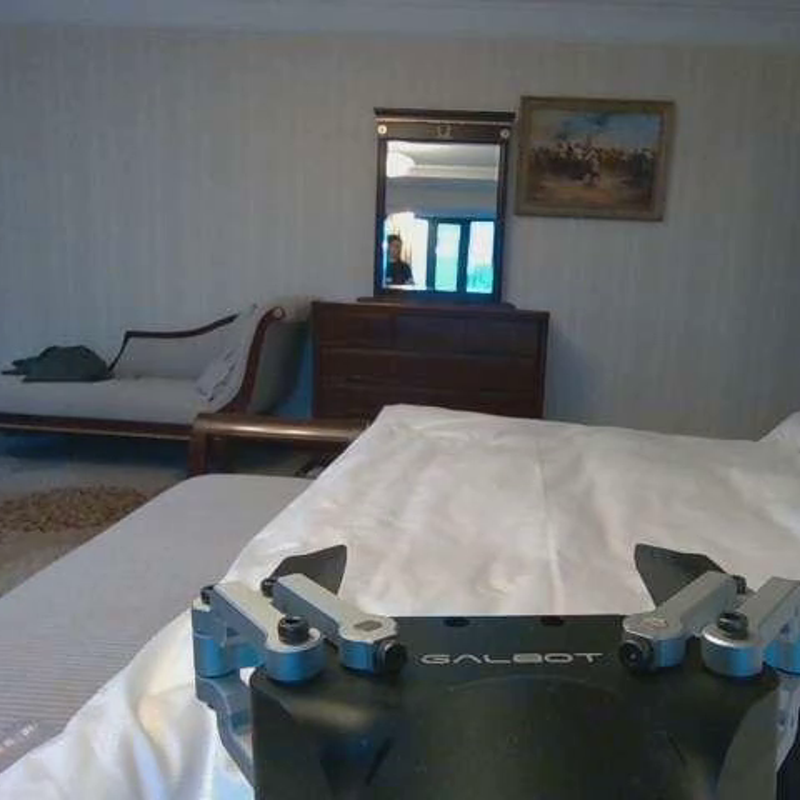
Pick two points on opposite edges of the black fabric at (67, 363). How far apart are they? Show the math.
Real size ~ 46.3 cm
Endpoints: (13, 365), (103, 362)
Size in pixels = sqrt((103 - 13)**2 + (365 - 362)**2) = 90 px
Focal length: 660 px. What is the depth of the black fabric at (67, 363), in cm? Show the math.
Depth = focal length * real size / size in pixels = 660 * 46.3 / 90 = 339.5 cm
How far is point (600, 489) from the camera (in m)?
1.14
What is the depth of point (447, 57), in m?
3.36
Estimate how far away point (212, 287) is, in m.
3.61
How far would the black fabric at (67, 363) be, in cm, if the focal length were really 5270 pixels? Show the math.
Depth = focal length * real size / size in pixels = 5270 * 46.3 / 90 = 2711.1 cm
